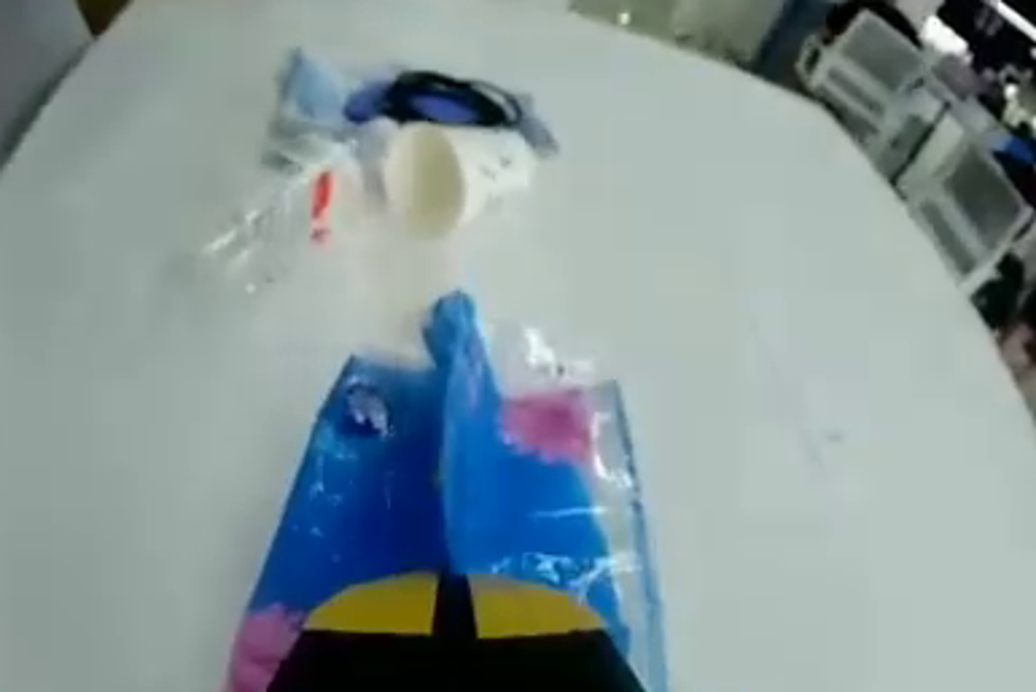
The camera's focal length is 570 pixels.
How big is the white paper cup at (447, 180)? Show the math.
Physical size ≈ 9.7 cm
Endpoints: (383, 180), (531, 180)
Size in pixels = 531 - 383 = 148 px
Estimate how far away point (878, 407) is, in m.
0.384
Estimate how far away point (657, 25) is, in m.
3.521
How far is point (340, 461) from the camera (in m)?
0.155
